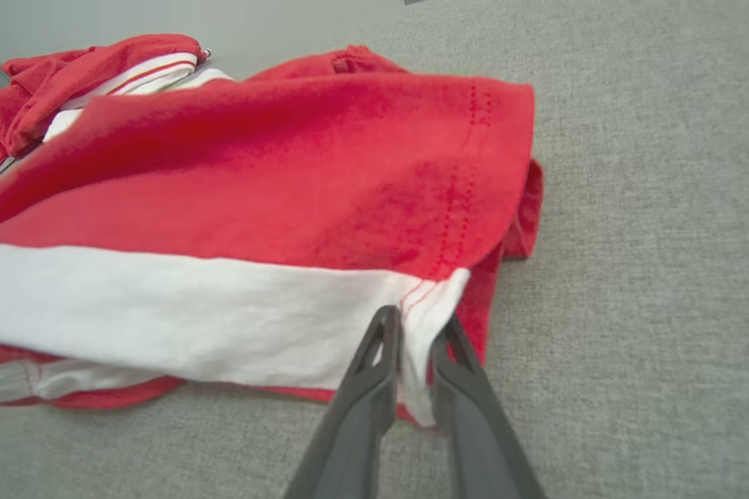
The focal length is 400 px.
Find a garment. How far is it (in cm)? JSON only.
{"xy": [188, 248], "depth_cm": 11.5}
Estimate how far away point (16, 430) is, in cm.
16.0
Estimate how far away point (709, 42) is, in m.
0.161
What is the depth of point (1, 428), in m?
0.164
